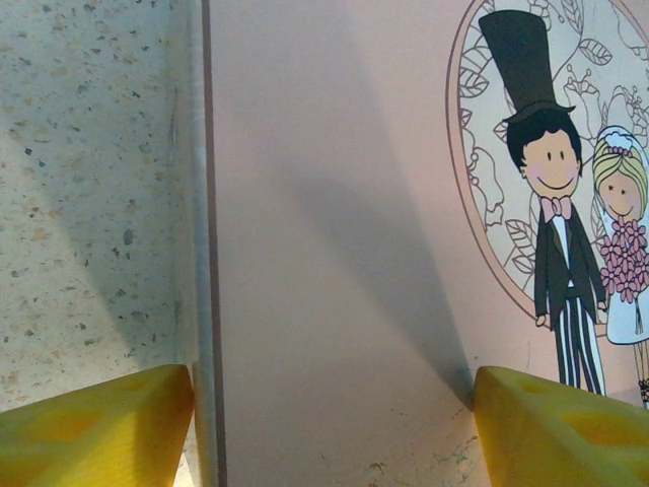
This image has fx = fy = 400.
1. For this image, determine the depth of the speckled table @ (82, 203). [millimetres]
136 millimetres
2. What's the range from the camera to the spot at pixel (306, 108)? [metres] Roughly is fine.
0.08 metres
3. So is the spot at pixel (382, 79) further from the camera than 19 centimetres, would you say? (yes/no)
no
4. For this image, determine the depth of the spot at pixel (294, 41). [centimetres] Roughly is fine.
8 centimetres
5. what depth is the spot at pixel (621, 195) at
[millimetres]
125 millimetres
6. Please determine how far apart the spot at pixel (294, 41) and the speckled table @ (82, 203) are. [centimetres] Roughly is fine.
10 centimetres
